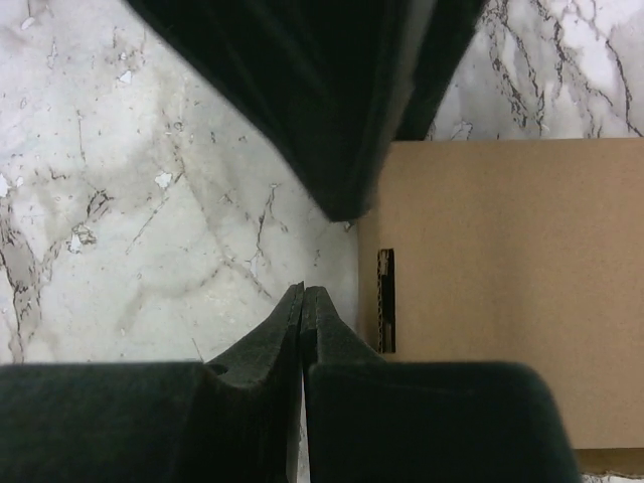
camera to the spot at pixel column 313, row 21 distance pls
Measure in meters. The depth is 0.072 meters.
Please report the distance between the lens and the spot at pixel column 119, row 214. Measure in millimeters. The depth is 164 millimeters.
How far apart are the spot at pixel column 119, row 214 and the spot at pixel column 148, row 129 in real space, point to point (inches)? About 1.5 inches, straight-line.
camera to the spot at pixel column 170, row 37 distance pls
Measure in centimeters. Somewhere near 7.9 centimeters.
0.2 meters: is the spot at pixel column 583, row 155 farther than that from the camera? no
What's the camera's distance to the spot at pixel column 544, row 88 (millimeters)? 161 millimeters, roughly.
